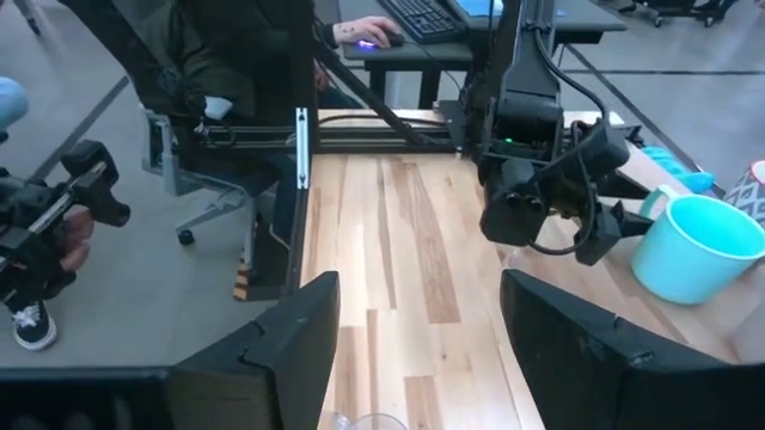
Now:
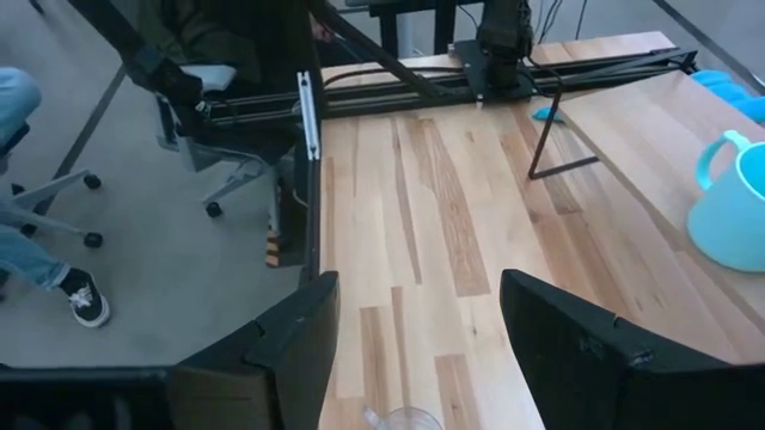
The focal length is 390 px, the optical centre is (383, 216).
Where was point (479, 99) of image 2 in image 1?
[459, 150]
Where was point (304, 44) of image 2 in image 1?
[305, 84]
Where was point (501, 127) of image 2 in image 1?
[476, 176]
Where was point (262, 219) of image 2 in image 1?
[235, 251]
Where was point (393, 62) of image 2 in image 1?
[385, 110]
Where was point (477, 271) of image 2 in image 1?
[449, 301]
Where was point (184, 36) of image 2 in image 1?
[187, 67]
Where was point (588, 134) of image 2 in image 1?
hidden
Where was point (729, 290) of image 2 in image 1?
[666, 321]
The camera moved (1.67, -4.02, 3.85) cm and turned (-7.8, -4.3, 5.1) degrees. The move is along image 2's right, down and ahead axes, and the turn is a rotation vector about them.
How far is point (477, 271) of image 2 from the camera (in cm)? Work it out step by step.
Same point in image 1: (449, 301)
Lens distortion: small
With the camera's turn undone = (449, 301) rotated by (7.8, 4.3, -5.1) degrees = (483, 240)
Parallax in y = 240 − 271 = -31 px
Pixels from centre = 240 − 216 = 24 px
Depth = (focal length × move down − pixels from centre × move ahead) ÷ parallax = (390 × (-4.02) − 24 × 3.85) ÷ (-31) = (-1567.8 − 92.4) ÷ (-31) = -1660.2 ÷ (-31) = 53.6 cm
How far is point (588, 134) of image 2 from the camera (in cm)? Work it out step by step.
Same point in image 1: hidden, so can't triangulate
Depth ≈ 47.8 cm
